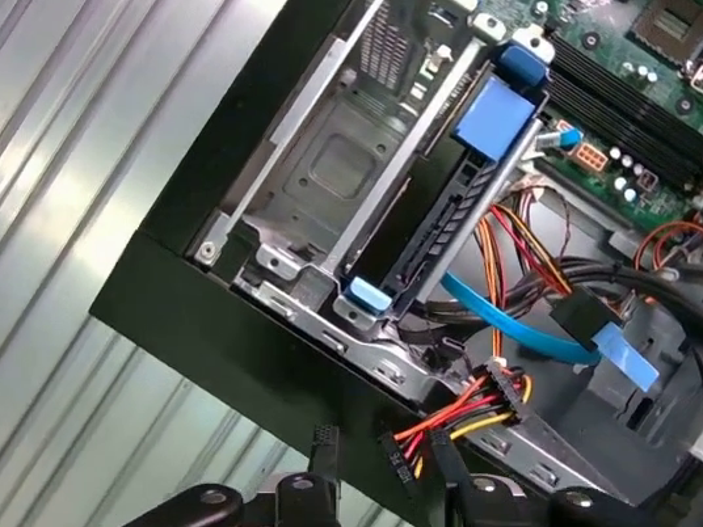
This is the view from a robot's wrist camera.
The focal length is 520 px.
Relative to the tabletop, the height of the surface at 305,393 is 0.172 m.
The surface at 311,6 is 0.173 m above the tabletop.
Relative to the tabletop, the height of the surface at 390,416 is 0.172 m.
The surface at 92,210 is 0.000 m above the tabletop.
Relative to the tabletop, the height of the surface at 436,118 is 0.153 m.
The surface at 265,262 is 0.158 m above the tabletop.
